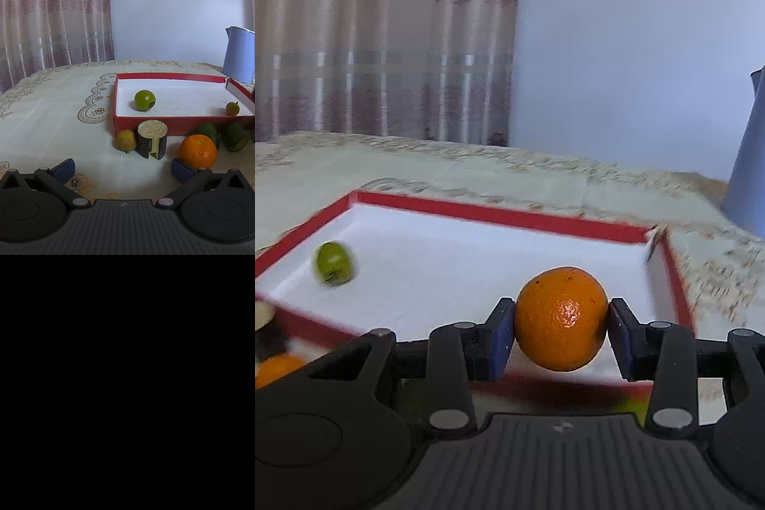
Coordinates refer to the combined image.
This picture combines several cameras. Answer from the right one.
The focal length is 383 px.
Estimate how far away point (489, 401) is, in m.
0.195
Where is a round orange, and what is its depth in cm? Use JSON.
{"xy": [561, 319], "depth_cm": 12.1}
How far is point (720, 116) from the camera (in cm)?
103.0
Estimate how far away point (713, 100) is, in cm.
102.8
